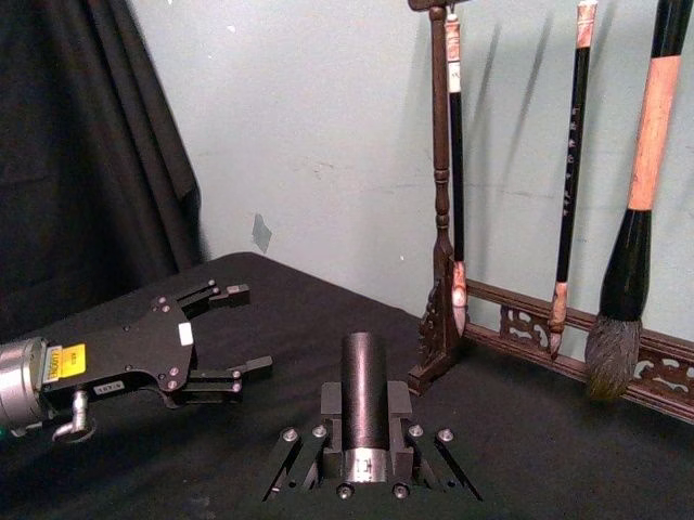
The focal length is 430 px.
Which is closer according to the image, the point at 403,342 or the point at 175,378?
the point at 175,378

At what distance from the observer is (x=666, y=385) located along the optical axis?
29.1 centimetres

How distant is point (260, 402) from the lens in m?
0.430

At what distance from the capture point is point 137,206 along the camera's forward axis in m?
0.858

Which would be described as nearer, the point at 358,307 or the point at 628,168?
the point at 628,168

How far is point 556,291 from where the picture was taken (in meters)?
0.309

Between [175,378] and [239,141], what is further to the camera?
[239,141]

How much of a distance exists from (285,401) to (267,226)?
387 millimetres

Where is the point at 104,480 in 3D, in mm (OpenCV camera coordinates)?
(-203, 186, 357)

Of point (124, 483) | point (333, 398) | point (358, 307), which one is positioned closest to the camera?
point (333, 398)

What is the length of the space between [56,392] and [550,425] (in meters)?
0.372

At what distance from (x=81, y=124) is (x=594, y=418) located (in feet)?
3.064

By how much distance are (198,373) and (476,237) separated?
0.290 metres

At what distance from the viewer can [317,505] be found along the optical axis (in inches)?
3.86

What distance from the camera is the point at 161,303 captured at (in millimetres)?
319

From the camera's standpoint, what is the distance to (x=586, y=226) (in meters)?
0.346

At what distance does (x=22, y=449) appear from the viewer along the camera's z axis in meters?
0.401

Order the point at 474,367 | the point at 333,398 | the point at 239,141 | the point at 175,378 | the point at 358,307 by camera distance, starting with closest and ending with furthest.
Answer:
1. the point at 333,398
2. the point at 175,378
3. the point at 474,367
4. the point at 358,307
5. the point at 239,141

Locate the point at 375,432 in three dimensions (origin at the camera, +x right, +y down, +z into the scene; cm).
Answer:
(1.0, 5.7, 14.1)

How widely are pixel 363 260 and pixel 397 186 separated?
0.131 m

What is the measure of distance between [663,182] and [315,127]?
39.1 cm

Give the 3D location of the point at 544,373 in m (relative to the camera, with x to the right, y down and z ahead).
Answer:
(0.196, 0.110, 0.414)

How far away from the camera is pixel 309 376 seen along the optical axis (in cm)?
46.0
